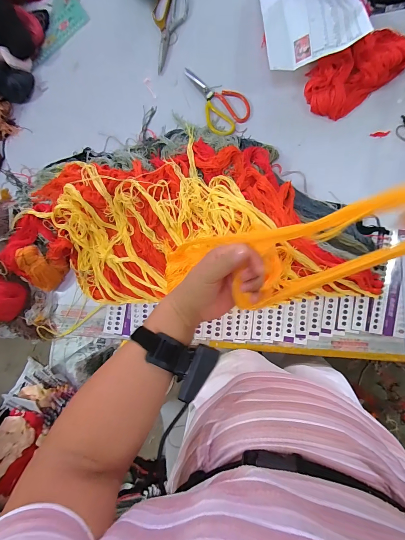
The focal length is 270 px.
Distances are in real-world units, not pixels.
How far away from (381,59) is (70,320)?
0.963 meters

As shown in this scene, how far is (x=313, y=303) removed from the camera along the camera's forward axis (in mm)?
646

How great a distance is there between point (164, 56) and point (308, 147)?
1.462 ft

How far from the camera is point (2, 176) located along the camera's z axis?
76.7 cm

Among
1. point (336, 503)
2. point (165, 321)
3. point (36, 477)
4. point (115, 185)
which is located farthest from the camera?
point (115, 185)

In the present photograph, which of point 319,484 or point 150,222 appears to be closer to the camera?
point 319,484

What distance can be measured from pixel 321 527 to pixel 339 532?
0.011 m

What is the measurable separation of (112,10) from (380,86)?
71.6 cm

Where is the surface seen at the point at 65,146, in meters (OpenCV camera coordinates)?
(-0.385, -0.347, 0.764)

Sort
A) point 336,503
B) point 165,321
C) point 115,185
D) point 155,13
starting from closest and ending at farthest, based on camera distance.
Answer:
1. point 336,503
2. point 165,321
3. point 115,185
4. point 155,13

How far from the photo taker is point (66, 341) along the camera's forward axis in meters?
1.336

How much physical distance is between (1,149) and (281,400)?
0.935 m

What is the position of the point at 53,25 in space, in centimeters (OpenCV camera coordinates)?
(-41.4, -68.1, 76.0)

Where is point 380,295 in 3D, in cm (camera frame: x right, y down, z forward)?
(40.9, 5.9, 62.8)

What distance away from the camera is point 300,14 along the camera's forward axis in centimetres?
60.0

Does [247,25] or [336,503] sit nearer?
[336,503]

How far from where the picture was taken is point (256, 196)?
61.7 cm

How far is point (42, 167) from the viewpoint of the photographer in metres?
0.775

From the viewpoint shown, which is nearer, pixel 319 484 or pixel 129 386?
pixel 319 484

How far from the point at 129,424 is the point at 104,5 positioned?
0.998 m

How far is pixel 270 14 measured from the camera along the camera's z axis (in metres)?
0.618

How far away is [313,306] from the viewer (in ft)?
2.118

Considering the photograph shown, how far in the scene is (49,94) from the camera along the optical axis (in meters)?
0.768
